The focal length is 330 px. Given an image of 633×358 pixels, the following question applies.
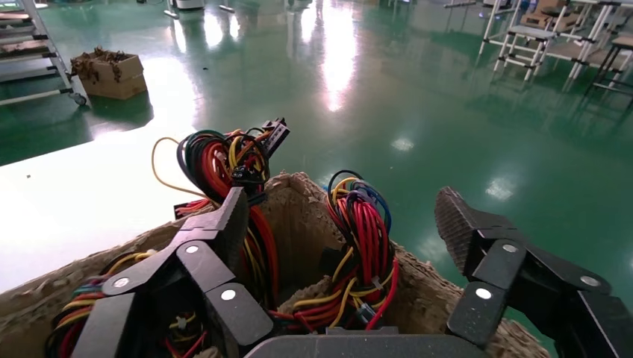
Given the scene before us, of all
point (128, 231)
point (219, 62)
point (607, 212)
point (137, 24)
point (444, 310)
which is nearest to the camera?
point (444, 310)

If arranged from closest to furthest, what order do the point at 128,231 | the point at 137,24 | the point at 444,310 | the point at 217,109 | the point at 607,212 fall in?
1. the point at 444,310
2. the point at 128,231
3. the point at 607,212
4. the point at 217,109
5. the point at 137,24

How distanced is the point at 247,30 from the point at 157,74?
1.65 meters

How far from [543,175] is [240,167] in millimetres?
2317

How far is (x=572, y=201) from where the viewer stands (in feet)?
6.00

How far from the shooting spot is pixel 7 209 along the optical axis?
1.857 ft

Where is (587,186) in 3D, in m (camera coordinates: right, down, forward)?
(1.624, 0.022, 1.944)

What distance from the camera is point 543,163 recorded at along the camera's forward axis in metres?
2.11

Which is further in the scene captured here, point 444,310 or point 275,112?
point 275,112

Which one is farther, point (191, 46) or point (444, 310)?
point (191, 46)

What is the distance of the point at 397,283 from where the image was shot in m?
0.18

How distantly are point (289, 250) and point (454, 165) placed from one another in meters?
2.02

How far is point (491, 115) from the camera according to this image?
8.605 ft

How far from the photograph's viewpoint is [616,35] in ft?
10.56

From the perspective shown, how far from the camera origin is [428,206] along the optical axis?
1.74 m

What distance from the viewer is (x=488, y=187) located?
189.0 cm

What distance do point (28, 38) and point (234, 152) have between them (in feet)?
9.20

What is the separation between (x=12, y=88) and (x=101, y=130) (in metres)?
1.04

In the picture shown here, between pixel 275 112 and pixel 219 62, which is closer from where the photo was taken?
pixel 275 112

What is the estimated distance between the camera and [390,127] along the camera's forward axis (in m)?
2.40

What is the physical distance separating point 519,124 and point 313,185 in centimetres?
283.5

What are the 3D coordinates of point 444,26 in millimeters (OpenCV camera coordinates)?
(1894, -2351, 4867)

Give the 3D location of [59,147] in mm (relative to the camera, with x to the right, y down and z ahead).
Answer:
(-1553, -211, 1930)
